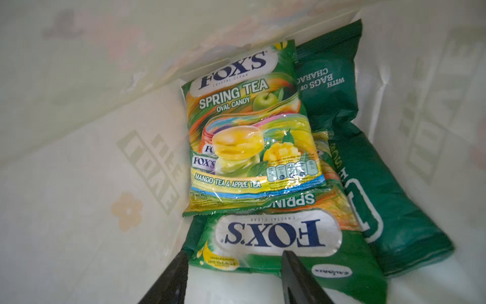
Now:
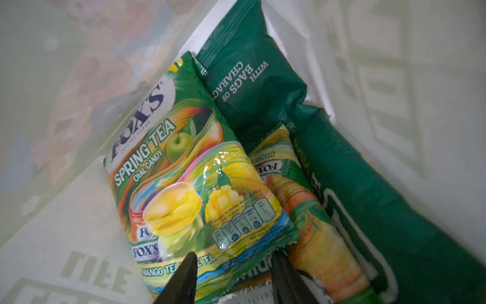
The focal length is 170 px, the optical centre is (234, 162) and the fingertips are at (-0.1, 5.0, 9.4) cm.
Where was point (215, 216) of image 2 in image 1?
[273, 158]
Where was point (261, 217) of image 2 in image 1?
[308, 171]
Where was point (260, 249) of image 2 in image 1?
[296, 191]
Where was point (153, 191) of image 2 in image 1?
[228, 124]
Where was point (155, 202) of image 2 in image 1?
[226, 132]
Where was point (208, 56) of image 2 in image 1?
[304, 52]
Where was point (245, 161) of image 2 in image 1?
[310, 133]
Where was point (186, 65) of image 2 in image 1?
[288, 49]
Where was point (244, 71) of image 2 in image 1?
[326, 77]
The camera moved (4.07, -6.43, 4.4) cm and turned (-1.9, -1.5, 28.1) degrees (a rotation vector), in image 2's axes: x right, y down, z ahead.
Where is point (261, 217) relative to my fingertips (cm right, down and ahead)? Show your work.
In image 1: (308, 171)
Lens distortion: small
Without the rotation = (308, 171) rotated by (1.9, 1.5, -28.1) degrees = (307, 128)
Shift in y = 128 - 217 = -89 px
Pixels from centre = 128 - 162 = -34 px
Depth = (focal length * move down - pixels from centre * move ahead) / shift = (170 * (-6.43) - (-34) * 4.4) / (-89) = (-1093.1 - (-149.6)) / (-89) = -943.5 / (-89) = 10.6 cm
Right of the camera ≈ 1.7 cm
Down from the camera ≈ 3.2 cm
From the fingertips = (right, down, depth) - fingertips = (1.7, 3.2, 10.6) - (-0.1, 5.0, 9.4) = (1.8, -1.8, 1.2) cm
Would closing now pinch that exact spot? no
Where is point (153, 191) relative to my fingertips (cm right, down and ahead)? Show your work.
In image 1: (228, 124)
Lens distortion: small, but non-square pixels can throw off triangulation
Depth ≈ 12.5 cm
Right of the camera = (x - centre x) * depth / focal length = (153 - 234) * 12.5 / 170 = -6.0 cm
Down from the camera = (y - centre y) * depth / focal length = (191 - 162) * 12.5 / 170 = 2.1 cm
From the fingertips = (right, down, depth) - fingertips = (-6.0, 2.1, 12.5) - (-0.1, 5.0, 9.4) = (-5.9, -2.9, 3.1) cm
Would closing now pinch that exact spot? no
